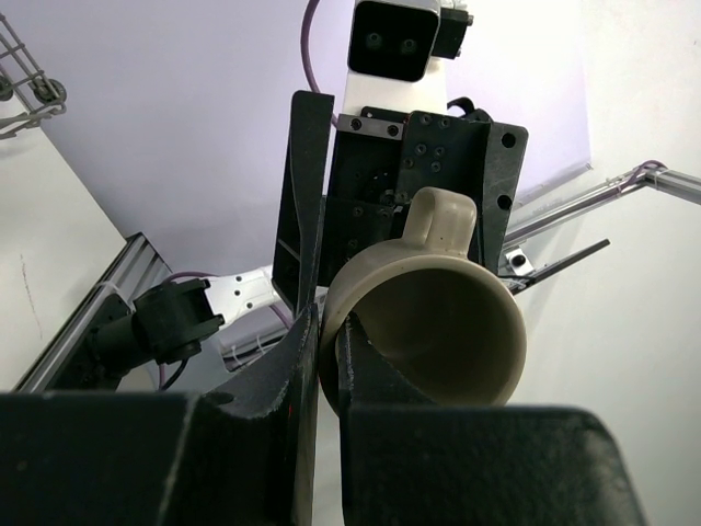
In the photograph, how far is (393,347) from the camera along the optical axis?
17.7 centimetres

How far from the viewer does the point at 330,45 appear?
0.652 metres

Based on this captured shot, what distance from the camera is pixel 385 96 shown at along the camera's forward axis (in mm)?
240

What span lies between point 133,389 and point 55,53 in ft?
1.611

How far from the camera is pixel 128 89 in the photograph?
646 mm

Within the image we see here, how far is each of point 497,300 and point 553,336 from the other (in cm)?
97.2

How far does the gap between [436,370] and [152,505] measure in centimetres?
14.9

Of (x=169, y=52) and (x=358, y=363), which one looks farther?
(x=169, y=52)

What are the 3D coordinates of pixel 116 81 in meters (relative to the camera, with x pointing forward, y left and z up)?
(0.639, 0.350, 0.278)

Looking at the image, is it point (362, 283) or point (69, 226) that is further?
point (69, 226)

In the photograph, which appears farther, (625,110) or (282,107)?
(625,110)

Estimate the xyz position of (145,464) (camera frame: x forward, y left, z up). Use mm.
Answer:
(31, 15, -14)

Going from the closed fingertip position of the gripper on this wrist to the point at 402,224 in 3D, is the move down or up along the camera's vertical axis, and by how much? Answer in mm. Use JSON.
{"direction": "up", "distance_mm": 41}

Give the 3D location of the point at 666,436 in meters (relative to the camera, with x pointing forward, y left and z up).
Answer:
(1.247, -0.934, -0.502)

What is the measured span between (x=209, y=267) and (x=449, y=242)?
2.408 ft

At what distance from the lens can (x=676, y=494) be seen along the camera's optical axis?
4.604 ft

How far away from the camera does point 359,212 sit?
0.234 m

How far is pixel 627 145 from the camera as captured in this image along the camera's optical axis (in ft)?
2.602

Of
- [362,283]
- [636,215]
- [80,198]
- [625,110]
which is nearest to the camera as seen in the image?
[362,283]

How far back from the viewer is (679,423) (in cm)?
123.0

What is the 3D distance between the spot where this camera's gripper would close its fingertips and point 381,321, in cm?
3.3

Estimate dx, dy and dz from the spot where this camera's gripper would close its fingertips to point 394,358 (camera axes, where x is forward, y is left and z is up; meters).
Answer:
(0.026, -0.025, -0.020)

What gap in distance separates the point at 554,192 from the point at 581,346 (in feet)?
1.408

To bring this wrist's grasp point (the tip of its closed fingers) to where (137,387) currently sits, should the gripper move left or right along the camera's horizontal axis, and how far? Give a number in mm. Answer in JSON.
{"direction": "left", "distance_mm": 277}

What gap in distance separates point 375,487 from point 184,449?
0.014 meters

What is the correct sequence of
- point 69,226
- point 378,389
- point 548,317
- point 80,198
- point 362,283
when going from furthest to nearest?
point 548,317
point 80,198
point 69,226
point 362,283
point 378,389

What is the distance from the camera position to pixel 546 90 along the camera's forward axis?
72.2cm
